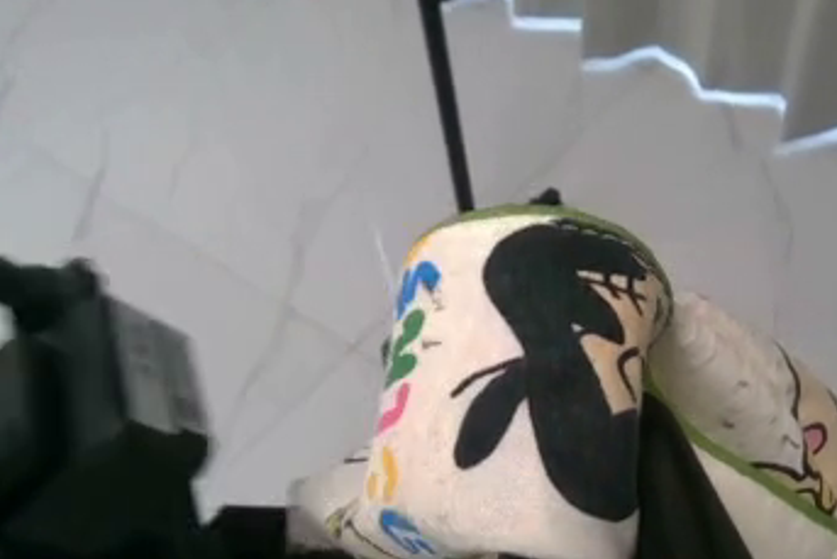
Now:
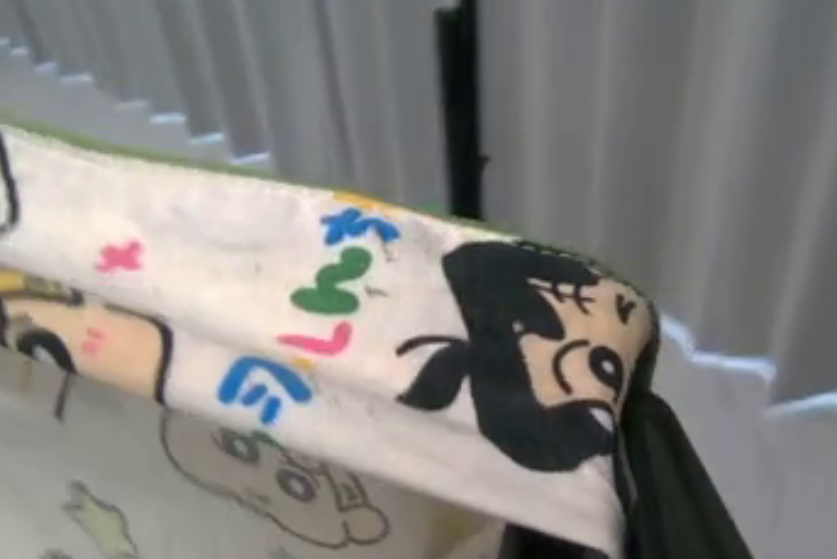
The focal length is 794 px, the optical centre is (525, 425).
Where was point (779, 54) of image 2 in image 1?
out of view
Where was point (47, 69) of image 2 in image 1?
out of view
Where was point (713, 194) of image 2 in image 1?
out of view
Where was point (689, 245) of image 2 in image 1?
out of view
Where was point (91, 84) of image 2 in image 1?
out of view
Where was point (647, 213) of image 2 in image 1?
out of view
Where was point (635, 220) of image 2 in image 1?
out of view
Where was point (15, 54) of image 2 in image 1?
out of view
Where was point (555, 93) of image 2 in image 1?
out of view
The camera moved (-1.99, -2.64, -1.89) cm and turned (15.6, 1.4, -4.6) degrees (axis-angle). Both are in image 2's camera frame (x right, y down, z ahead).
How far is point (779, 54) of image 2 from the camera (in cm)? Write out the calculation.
Same point in image 1: out of view, so can't triangulate
Depth by eye ≈ 116.3 cm
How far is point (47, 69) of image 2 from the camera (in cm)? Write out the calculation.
Same point in image 1: out of view, so can't triangulate
Depth by eye ≈ 255.6 cm
